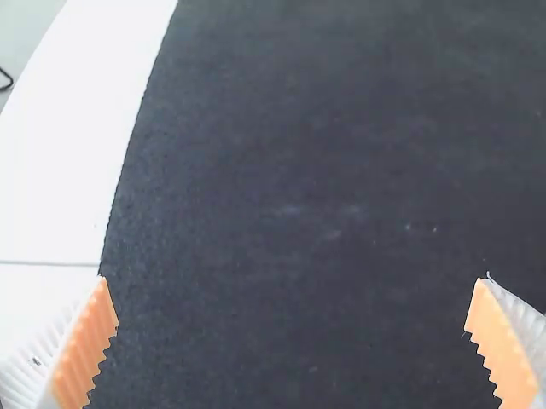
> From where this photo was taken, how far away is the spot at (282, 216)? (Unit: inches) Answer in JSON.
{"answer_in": 17.0}
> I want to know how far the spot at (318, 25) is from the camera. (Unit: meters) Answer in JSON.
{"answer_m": 0.595}
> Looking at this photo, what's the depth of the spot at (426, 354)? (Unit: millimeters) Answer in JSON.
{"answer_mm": 355}
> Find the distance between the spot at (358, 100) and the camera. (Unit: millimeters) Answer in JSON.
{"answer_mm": 510}
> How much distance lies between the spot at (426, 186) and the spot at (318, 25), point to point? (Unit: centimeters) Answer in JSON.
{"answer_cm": 29.0}
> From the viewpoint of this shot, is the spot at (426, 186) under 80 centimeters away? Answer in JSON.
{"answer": true}
